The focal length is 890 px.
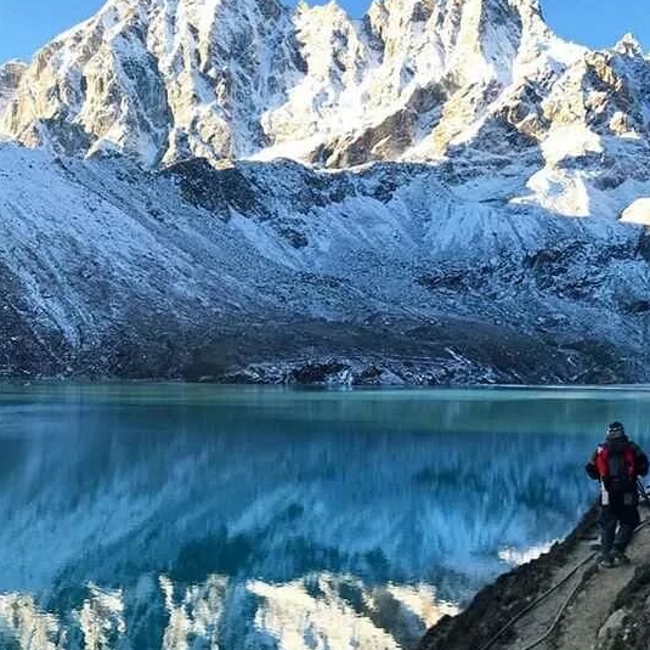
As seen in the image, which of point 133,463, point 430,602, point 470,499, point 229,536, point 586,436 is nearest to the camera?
point 430,602

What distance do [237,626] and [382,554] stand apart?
31.0 feet

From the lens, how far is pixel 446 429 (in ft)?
247

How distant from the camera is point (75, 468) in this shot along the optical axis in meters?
48.2

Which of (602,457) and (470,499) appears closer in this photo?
(602,457)

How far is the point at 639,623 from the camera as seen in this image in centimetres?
1511

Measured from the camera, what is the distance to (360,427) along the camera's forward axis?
75702 mm

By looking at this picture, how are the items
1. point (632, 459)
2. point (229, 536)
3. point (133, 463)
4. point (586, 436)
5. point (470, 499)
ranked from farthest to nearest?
point (586, 436) → point (133, 463) → point (470, 499) → point (229, 536) → point (632, 459)

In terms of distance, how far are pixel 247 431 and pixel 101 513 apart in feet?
105

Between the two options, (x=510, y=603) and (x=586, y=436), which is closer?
(x=510, y=603)

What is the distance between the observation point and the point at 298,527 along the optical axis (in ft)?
119

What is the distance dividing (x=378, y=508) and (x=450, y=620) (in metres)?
18.5

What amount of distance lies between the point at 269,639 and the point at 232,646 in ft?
3.36

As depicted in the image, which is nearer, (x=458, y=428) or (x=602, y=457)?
(x=602, y=457)

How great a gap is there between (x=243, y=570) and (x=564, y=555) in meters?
10.7

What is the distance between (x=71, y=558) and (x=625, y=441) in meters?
19.4

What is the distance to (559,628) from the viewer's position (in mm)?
17052

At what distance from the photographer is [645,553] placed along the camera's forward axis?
20.4 metres

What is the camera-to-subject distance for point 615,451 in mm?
19143

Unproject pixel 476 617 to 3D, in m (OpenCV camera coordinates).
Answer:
(3.60, 6.95, 20.95)

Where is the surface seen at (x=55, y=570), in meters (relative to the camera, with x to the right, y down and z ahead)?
(-8.68, 7.90, 28.42)

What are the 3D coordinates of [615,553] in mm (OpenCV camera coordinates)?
(6515, 5129, 19855)

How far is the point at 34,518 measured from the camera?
35962 millimetres
